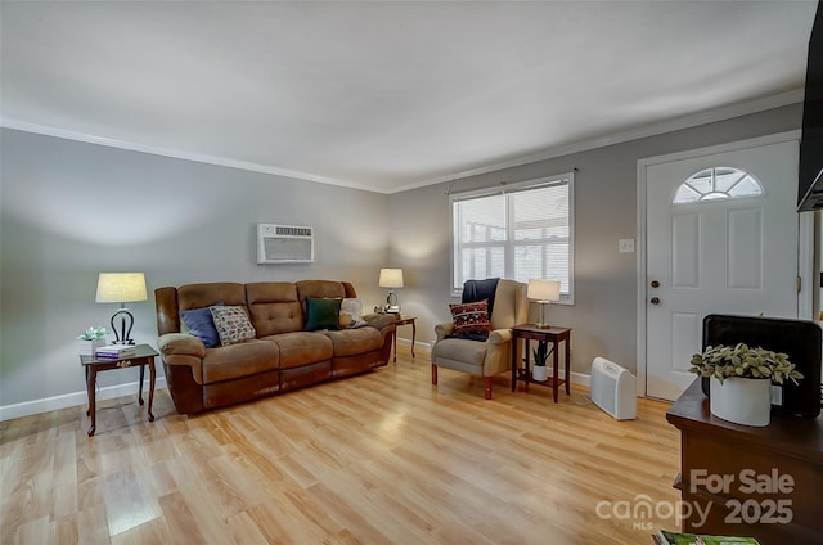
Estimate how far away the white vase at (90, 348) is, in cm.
286.7
